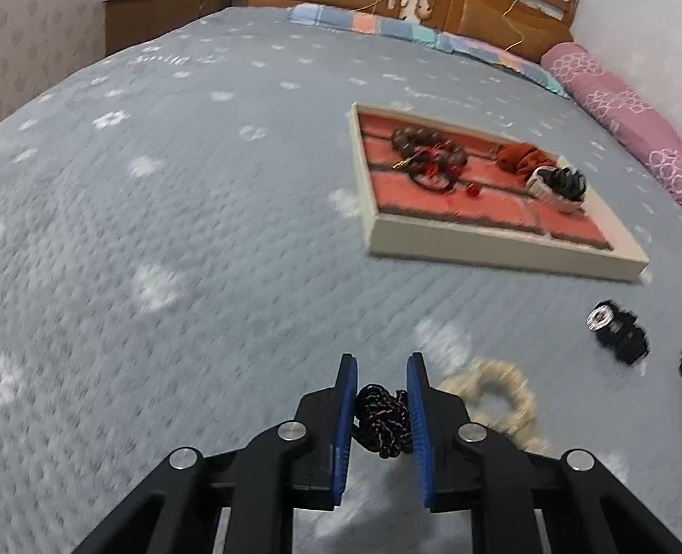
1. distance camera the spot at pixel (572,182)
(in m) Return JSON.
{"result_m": 0.347}
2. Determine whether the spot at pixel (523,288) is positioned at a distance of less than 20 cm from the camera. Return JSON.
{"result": false}
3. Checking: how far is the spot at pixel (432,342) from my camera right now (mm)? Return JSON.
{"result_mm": 218}
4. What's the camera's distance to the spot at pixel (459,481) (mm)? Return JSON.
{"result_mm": 62}
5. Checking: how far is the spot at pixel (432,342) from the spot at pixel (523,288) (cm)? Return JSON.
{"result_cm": 11.0}
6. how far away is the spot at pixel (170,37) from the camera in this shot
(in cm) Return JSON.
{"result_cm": 76.1}
